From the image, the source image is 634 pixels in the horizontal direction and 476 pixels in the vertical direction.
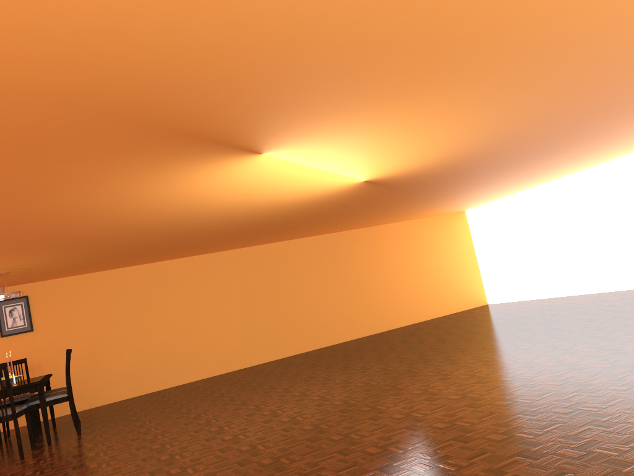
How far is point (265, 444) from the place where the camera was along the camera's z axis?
330cm

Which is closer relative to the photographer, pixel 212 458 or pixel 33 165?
pixel 33 165

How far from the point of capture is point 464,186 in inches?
264

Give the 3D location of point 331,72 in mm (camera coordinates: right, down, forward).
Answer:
(62, -705, 2338)

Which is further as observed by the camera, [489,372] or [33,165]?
[489,372]

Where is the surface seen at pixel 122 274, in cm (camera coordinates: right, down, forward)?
(-264, 49, 744)

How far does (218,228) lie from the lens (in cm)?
586

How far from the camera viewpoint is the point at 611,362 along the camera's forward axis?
3.46 meters

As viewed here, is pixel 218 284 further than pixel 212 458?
Yes

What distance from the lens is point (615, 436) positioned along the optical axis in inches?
86.9

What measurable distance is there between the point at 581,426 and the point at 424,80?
1.74 meters

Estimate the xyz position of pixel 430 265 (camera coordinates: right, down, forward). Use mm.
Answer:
(1954, 474, 9444)

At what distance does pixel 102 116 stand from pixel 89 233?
2.64m

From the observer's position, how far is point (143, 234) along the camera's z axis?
526cm

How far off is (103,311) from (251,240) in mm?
2158

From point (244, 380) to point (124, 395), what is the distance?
1863 millimetres

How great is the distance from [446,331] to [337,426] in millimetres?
3958

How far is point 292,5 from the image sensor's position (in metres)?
1.75

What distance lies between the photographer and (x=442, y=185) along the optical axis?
6252mm

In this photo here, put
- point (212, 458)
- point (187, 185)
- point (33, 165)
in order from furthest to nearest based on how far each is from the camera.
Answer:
point (187, 185), point (212, 458), point (33, 165)

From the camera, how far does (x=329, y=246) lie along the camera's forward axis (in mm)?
8747

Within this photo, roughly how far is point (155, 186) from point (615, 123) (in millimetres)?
3923

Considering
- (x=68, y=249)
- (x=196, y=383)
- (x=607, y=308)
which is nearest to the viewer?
(x=68, y=249)
